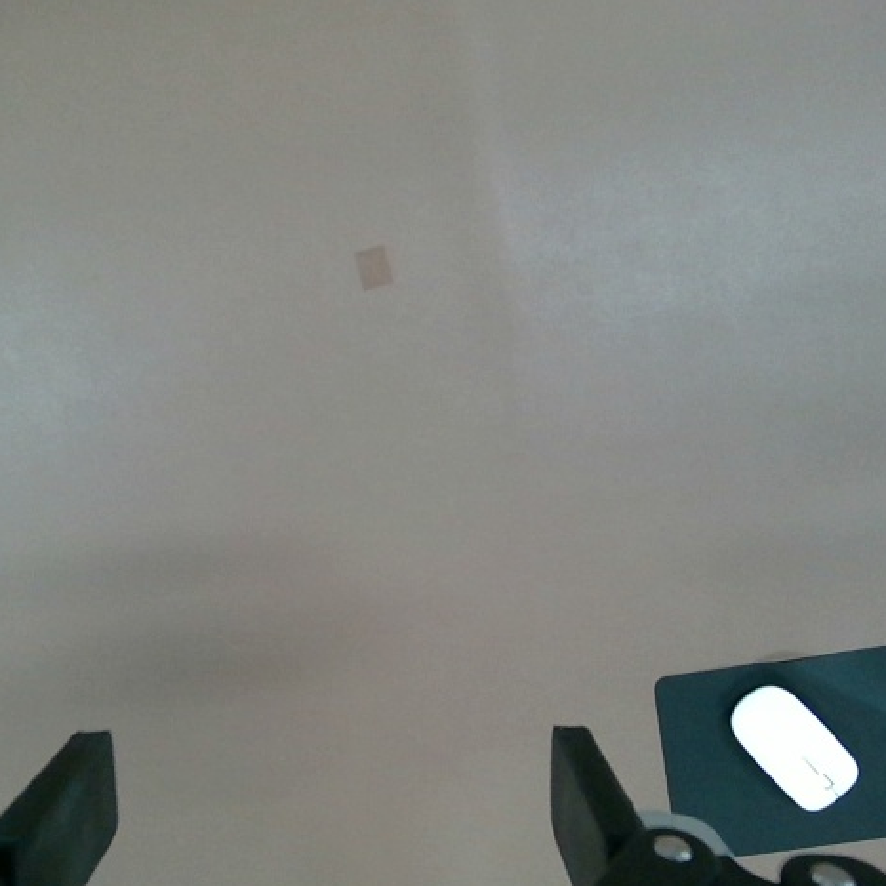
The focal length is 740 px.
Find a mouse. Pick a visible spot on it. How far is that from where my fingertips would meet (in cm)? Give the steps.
Where the fingertips would meet: at (336, 742), depth ~ 16.4 cm
Mouse: at (799, 751), depth ~ 56.8 cm
Forward = object depth - fingertip depth = 56.8 - 16.4 = 40.4 cm
Right of the fingertips ~ 33.3 cm
Down from the fingertips ~ 16.1 cm
Straight-line distance = sqrt(forward**2 + right**2 + down**2) = sqrt(40.4**2 + 33.3**2 + 16.1**2) = 54.8 cm
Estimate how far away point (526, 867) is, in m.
0.614
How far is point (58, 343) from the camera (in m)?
0.583
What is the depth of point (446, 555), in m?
0.588
